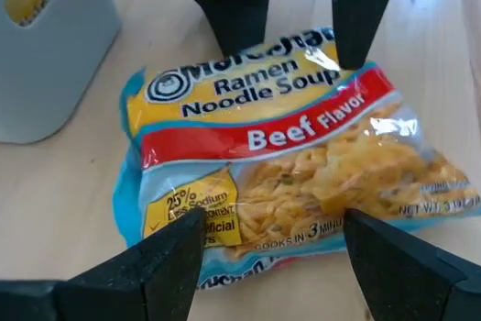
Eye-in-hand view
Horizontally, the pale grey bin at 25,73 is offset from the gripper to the left.
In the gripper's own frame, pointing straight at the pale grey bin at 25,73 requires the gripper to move up.
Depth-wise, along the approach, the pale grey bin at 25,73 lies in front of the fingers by 58 millimetres.
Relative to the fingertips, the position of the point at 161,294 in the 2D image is lower.
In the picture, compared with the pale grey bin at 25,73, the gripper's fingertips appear lower.
